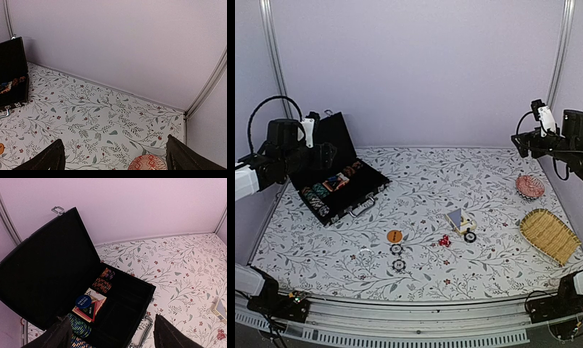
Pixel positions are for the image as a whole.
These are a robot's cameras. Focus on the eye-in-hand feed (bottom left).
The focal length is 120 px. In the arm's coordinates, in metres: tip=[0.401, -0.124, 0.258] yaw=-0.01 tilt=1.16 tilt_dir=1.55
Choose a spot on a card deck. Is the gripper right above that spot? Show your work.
Card deck: at (100, 303)
Where the gripper would land: (111, 339)
Offset right in the image: about -0.032 m
Offset up in the image: about 0.105 m
Image right, in the arm's axes = (cos(yaw), sin(yaw)) = (cos(-0.01), sin(-0.01)) = (1.000, -0.010)
Image up, in the arm's axes = (-sin(yaw), cos(yaw)) = (0.010, 1.000)
Move = offset right * image right + offset up * image up = -0.032 * (1.000, -0.010) + 0.105 * (0.010, 1.000) = (-0.031, 0.105) m
New position = tip + move = (0.401, -0.124) + (-0.031, 0.105) = (0.370, -0.019) m
Length of the move = sqrt((-0.031)^2 + 0.105^2) = 0.109 m
Lined up (within 0.02 m)? 0.109 >= 0.02, so no
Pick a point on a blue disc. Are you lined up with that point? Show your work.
Blue disc: at (83, 302)
Where the gripper would land: (111, 339)
Offset right in the image: about -0.081 m
Offset up in the image: about 0.102 m
Image right, in the arm's axes = (cos(yaw), sin(yaw)) = (cos(-0.01), sin(-0.01)) = (1.000, -0.010)
Image up, in the arm's axes = (-sin(yaw), cos(yaw)) = (0.010, 1.000)
Move = offset right * image right + offset up * image up = -0.081 * (1.000, -0.010) + 0.102 * (0.010, 1.000) = (-0.080, 0.103) m
New position = tip + move = (0.401, -0.124) + (-0.080, 0.103) = (0.321, -0.021) m
Length of the move = sqrt((-0.080)^2 + 0.103^2) = 0.130 m
Lined up (within 0.02 m)? 0.130 >= 0.02, so no
